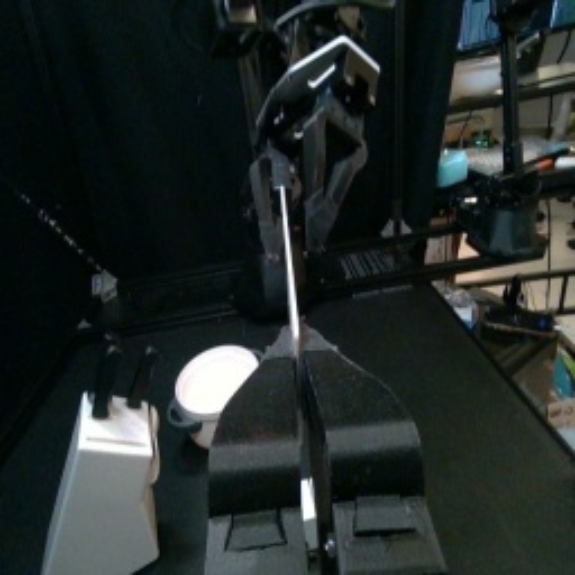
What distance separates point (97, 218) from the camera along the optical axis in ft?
1.881

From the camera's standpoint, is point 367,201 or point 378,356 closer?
point 378,356

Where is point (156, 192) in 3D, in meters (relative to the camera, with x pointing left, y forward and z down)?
(0.216, 0.574, -0.120)

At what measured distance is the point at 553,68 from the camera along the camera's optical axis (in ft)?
2.091

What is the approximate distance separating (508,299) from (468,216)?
0.142m

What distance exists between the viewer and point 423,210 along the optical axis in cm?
56.9

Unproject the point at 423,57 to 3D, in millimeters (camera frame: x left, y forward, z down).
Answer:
(-200, 518, -259)

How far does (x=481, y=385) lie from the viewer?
0.360 metres

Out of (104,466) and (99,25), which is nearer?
(104,466)

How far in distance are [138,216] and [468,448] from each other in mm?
529

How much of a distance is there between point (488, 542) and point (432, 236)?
384 millimetres

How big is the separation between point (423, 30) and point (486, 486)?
18.56 inches

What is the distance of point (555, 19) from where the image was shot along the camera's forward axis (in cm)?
60.4

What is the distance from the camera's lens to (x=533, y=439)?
12.11 inches

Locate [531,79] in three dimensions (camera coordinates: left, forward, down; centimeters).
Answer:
(-43.9, 63.0, -28.5)

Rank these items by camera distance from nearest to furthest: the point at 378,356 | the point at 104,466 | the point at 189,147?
the point at 104,466
the point at 378,356
the point at 189,147

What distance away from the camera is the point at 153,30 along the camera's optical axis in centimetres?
51.4

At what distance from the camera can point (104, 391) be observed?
0.238m

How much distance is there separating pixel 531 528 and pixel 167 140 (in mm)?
565

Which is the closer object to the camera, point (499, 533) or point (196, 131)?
point (499, 533)

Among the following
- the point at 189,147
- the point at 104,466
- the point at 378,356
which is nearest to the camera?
the point at 104,466

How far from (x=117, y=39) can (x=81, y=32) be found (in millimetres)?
50

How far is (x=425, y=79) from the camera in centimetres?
51.8
